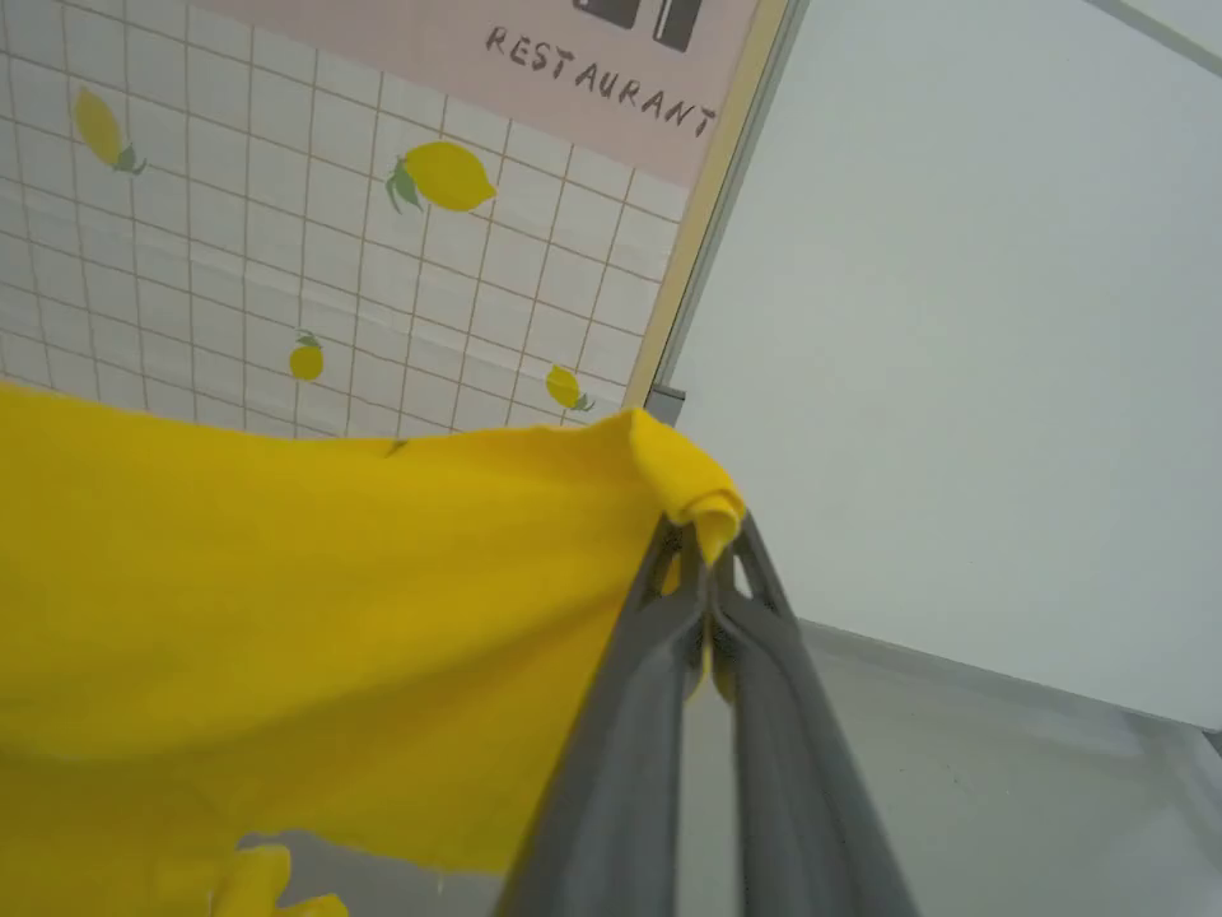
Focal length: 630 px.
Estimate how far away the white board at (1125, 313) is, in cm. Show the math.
Physical size: about 82.5 cm
Edges: (993, 670), (1213, 78)
Apparent size = sqrt((1213 - 993)^2 + (670 - 78)^2) = 632 px
Distance from the camera = focal length * physical size / apparent size = 630 * 82.5 / 632 = 82.2 cm
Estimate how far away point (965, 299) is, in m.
0.72
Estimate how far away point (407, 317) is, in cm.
54.6
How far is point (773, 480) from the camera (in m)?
0.84
